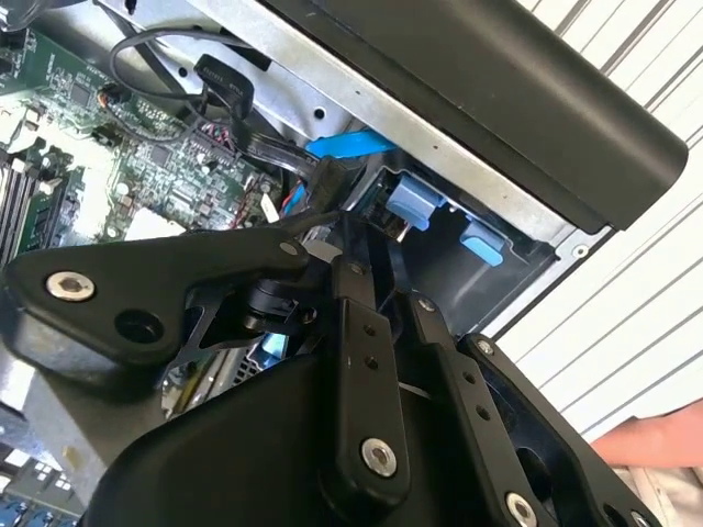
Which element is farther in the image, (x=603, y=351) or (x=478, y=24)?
(x=603, y=351)

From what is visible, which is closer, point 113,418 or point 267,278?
point 113,418

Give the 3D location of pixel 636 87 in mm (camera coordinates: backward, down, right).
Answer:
(-261, -106, 174)

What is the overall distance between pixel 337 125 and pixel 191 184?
15.2cm

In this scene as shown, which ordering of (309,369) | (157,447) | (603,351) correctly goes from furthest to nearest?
(603,351), (309,369), (157,447)

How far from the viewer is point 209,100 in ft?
0.91

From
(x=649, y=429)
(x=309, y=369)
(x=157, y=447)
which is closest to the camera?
(x=157, y=447)

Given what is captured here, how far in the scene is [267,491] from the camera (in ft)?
0.20

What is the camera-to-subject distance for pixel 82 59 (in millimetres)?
278

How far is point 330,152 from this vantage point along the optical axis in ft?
0.47

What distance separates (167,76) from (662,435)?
26.53 inches

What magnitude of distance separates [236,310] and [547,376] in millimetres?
353

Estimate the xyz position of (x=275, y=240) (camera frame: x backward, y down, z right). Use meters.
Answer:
(-0.111, -0.005, -0.019)

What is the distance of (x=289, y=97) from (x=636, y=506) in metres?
0.19

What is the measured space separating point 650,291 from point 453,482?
0.33 meters

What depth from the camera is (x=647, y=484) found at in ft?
1.84

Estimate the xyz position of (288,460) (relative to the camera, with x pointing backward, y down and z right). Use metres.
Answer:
(-0.067, 0.031, -0.009)

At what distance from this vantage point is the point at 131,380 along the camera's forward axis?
0.07 metres

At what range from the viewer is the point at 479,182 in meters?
0.14

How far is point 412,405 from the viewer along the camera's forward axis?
90 millimetres

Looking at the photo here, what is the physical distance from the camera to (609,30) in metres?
0.25

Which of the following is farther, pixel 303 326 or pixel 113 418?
pixel 303 326

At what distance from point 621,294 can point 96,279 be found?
36.3cm
